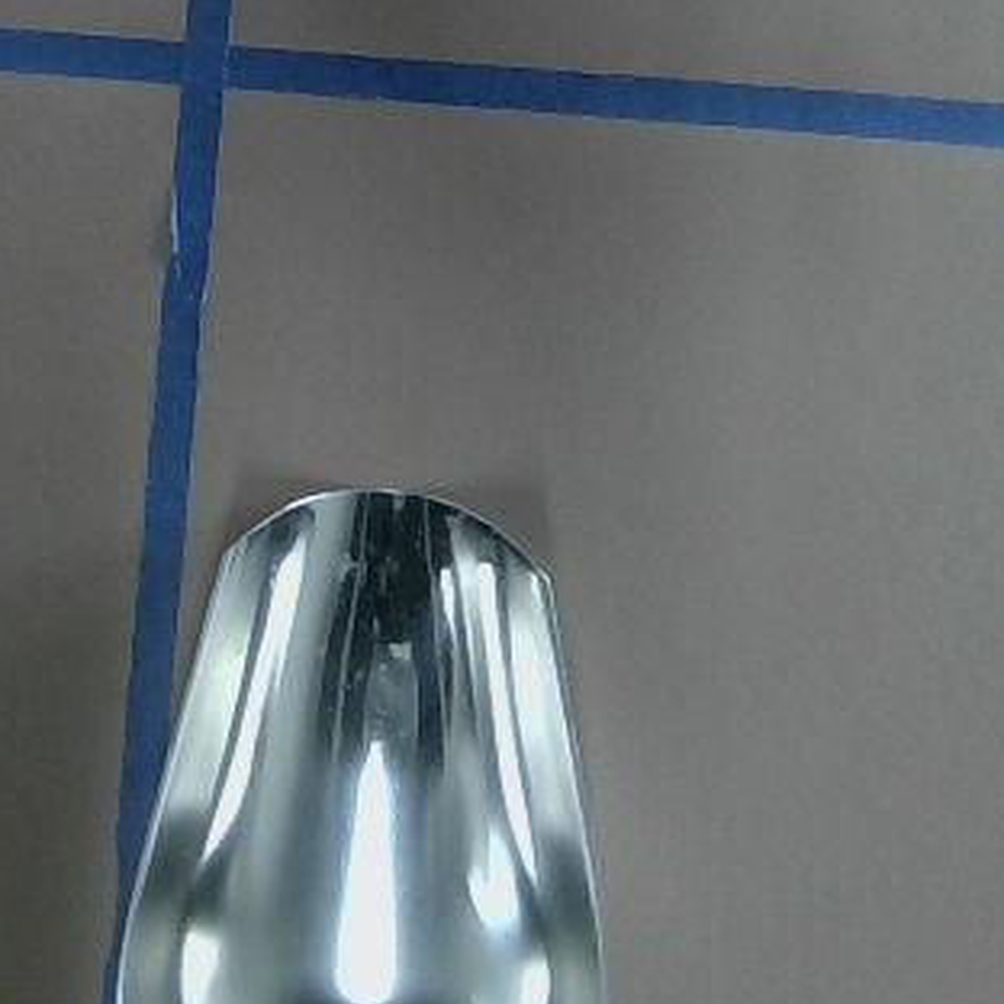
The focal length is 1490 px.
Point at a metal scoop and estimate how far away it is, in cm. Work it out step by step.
Location: (365, 896)
Endpoints: (165, 781), (577, 781)
Apparent size = 577 - 165 = 412 px
Real size: about 8.8 cm
Depth = focal length * real size / apparent size = 1490 * 8.8 / 412 = 31.8 cm
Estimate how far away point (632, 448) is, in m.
0.338
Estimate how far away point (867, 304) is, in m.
0.339
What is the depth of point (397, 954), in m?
0.306
